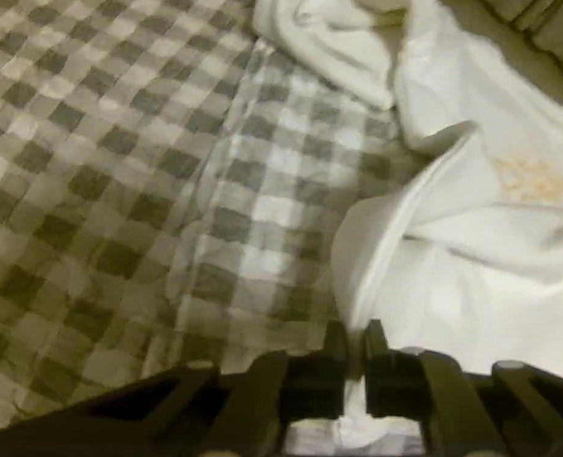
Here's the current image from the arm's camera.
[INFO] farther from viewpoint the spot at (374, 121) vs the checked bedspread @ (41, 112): The spot at (374, 121)
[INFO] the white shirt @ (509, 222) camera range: 22.8 cm
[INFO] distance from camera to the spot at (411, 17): 26.5 cm
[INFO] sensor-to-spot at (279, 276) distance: 19.8 cm
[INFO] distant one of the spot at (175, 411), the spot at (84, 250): The spot at (84, 250)
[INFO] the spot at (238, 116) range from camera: 23.8 cm
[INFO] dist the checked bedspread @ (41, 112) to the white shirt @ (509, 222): 25.8 cm
